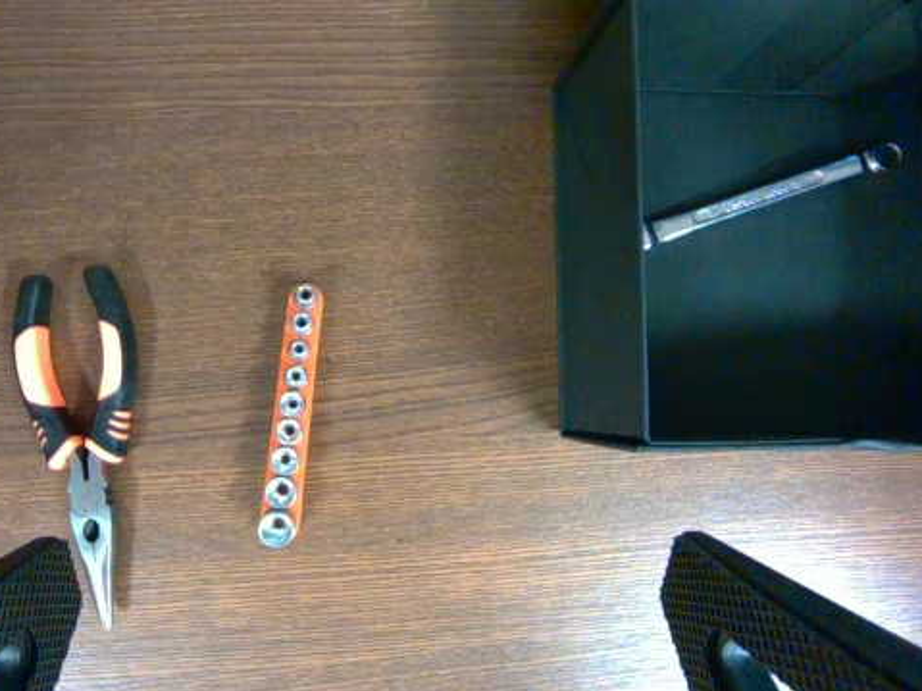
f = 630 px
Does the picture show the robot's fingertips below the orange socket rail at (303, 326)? yes
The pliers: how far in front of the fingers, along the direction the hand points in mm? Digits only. 162
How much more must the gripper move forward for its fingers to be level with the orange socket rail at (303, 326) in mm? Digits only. 198
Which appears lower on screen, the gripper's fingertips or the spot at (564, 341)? the gripper's fingertips
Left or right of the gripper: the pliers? left
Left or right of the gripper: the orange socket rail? left
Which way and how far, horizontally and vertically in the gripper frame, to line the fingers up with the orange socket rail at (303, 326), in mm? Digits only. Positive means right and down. -33, 49
